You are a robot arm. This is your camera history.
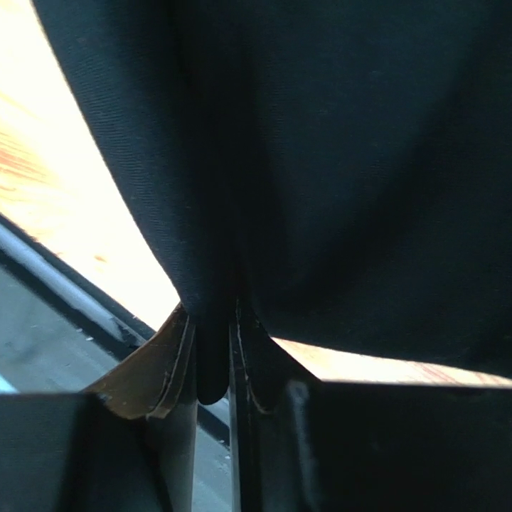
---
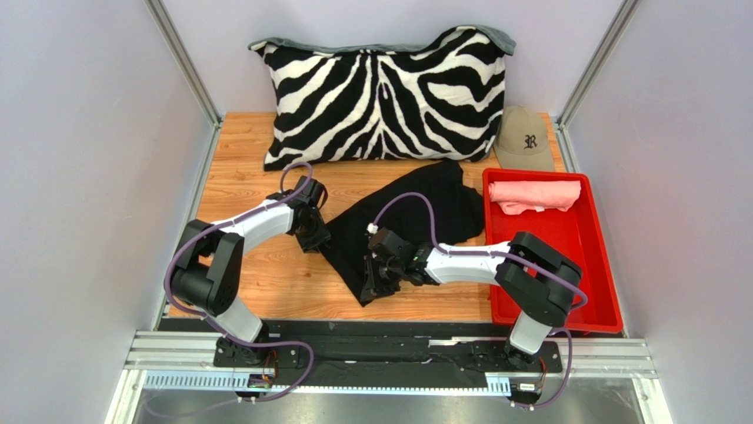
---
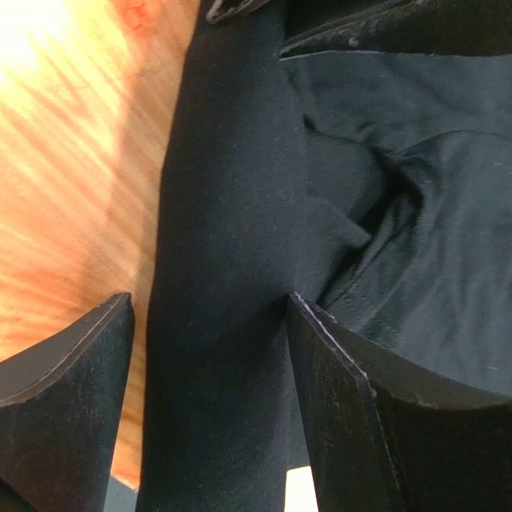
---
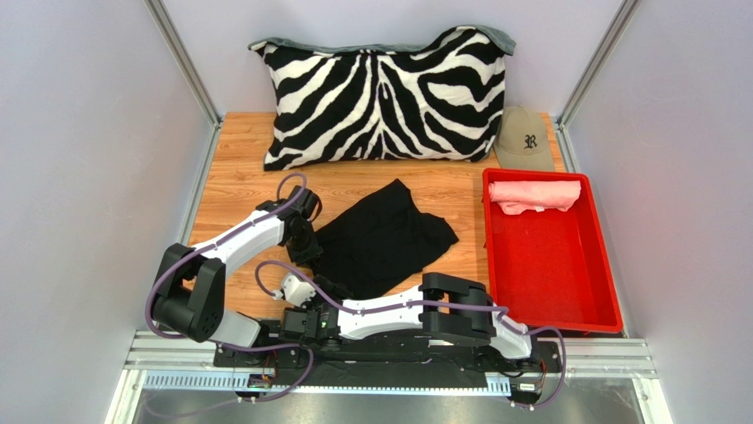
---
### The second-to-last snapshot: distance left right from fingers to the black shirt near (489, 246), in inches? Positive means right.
6.3

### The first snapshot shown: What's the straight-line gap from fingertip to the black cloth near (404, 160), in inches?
2.9

